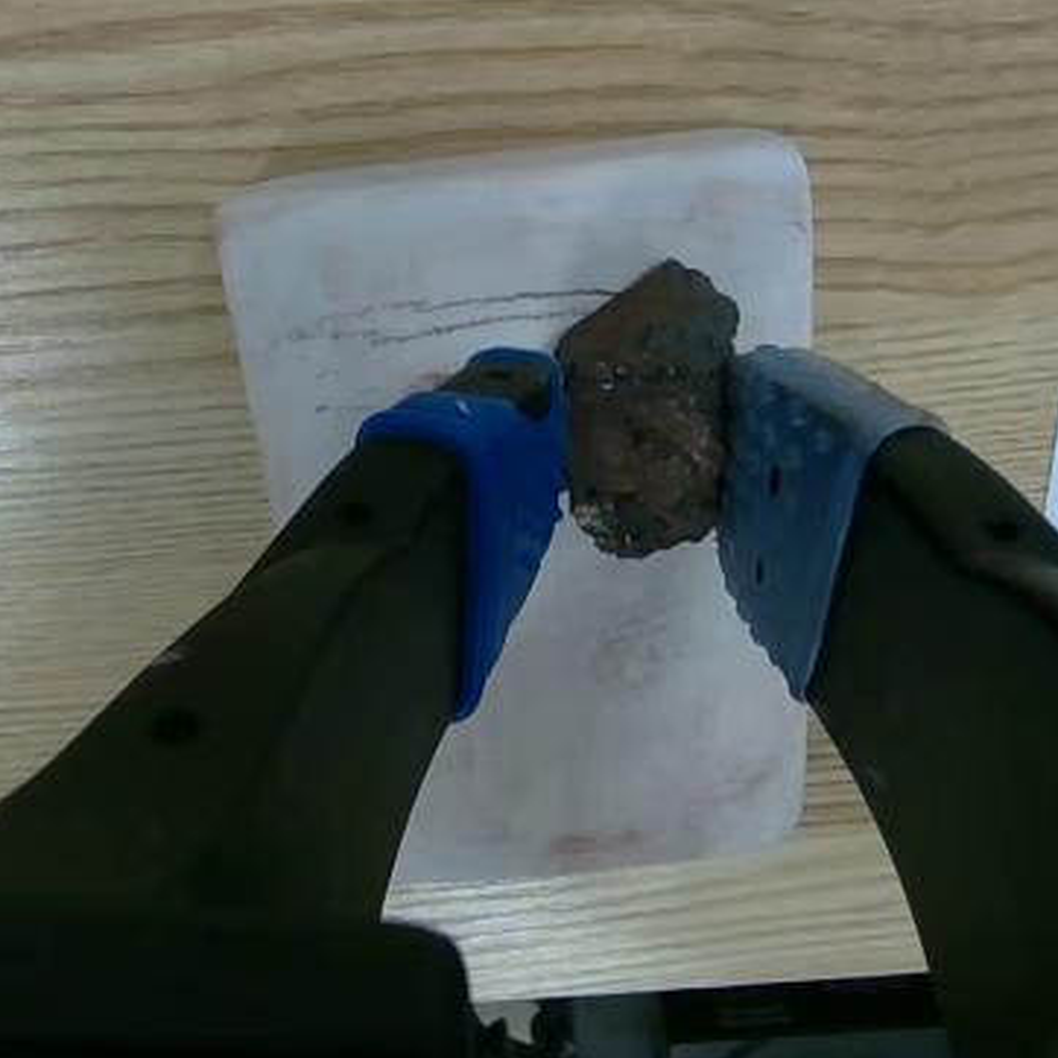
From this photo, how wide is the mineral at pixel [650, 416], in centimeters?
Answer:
Maybe 1.9 cm.
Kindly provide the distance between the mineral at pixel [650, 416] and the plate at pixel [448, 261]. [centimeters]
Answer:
approx 3.3 cm
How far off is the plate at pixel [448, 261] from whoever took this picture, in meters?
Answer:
The plate at pixel [448, 261] sits about 0.122 m away.
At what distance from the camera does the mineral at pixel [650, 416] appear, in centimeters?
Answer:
Maybe 13.8 cm.
